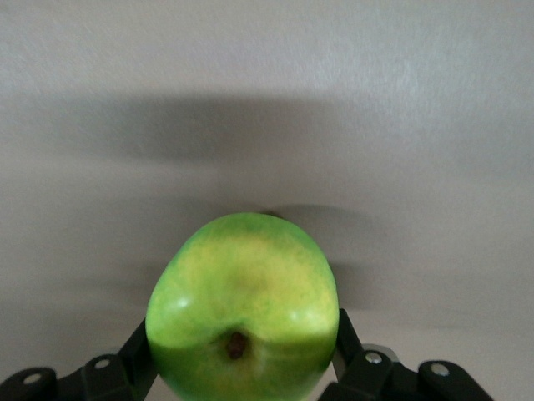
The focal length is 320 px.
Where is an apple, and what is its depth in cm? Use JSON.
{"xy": [244, 309], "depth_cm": 11.0}
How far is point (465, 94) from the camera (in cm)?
14.2
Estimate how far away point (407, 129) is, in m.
0.15
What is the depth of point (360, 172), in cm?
15.5
